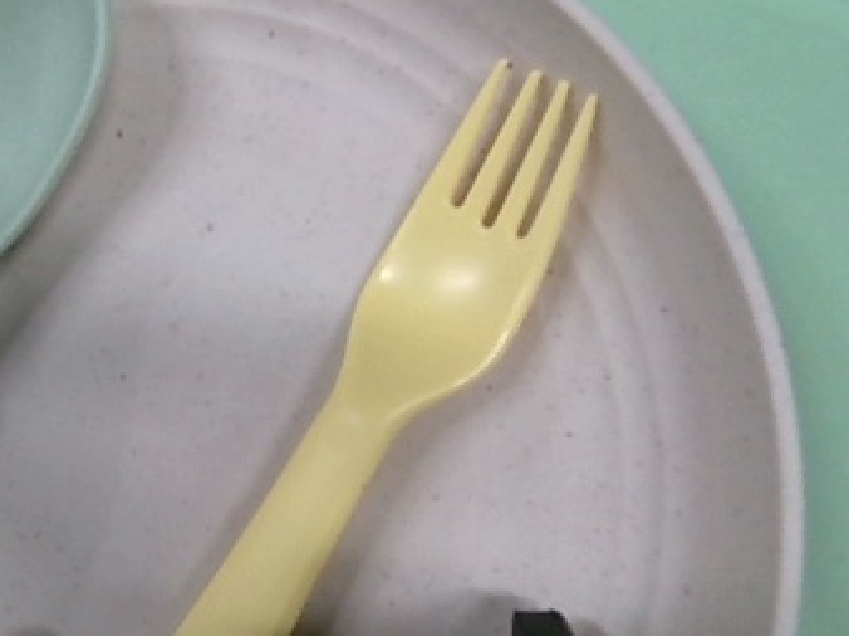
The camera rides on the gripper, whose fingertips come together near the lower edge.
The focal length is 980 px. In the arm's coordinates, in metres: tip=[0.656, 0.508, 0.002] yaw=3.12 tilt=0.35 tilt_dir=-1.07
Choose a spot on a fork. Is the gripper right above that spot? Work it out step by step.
Fork: at (445, 300)
Where the gripper would land: (228, 634)
Offset right in the image ≈ 0.039 m
Offset up in the image ≈ 0.053 m
Image right, in the arm's axes = (cos(yaw), sin(yaw)) = (cos(3.12), sin(3.12)) = (-1.000, 0.022)
Image up, in the arm's axes = (-sin(yaw), cos(yaw)) = (-0.022, -1.000)
Move = offset right * image right + offset up * image up = 0.039 * (-1.000, 0.022) + 0.053 * (-0.022, -1.000) = (-0.040, -0.052) m
Goal = tip + move = (0.656, 0.508) + (-0.040, -0.052) = (0.616, 0.456) m
Distance to move = sqrt((-0.040)^2 + (-0.052)^2) = 0.066 m
Lined up (within 0.02 m)? 0.066 >= 0.02, so no
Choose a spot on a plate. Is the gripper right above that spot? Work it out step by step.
Plate: at (54, 463)
Where the gripper would land: (228, 634)
Offset right in the image ≈ -0.031 m
Offset up in the image ≈ 0.028 m
Image right, in the arm's axes = (cos(yaw), sin(yaw)) = (cos(3.12), sin(3.12)) = (-1.000, 0.022)
Image up, in the arm's axes = (-sin(yaw), cos(yaw)) = (-0.022, -1.000)
Move = offset right * image right + offset up * image up = -0.031 * (-1.000, 0.022) + 0.028 * (-0.022, -1.000) = (0.030, -0.029) m
Goal = tip + move = (0.656, 0.508) + (0.030, -0.029) = (0.686, 0.479) m
Distance to move = sqrt(0.030^2 + (-0.029)^2) = 0.042 m
Lined up (within 0.02 m)? 0.042 >= 0.02, so no
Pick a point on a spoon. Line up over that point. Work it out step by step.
Spoon: at (11, 49)
Where the gripper would land: (228, 634)
Offset right in the image ≈ -0.034 m
Offset up in the image ≈ 0.099 m
Image right, in the arm's axes = (cos(yaw), sin(yaw)) = (cos(3.12), sin(3.12)) = (-1.000, 0.022)
Image up, in the arm's axes = (-sin(yaw), cos(yaw)) = (-0.022, -1.000)
Move = offset right * image right + offset up * image up = -0.034 * (-1.000, 0.022) + 0.099 * (-0.022, -1.000) = (0.032, -0.100) m
Goal = tip + move = (0.656, 0.508) + (0.032, -0.100) = (0.688, 0.408) m
Distance to move = sqrt(0.032^2 + (-0.100)^2) = 0.105 m
Lined up before moving (within 0.02 m)? 0.105 >= 0.02, so no
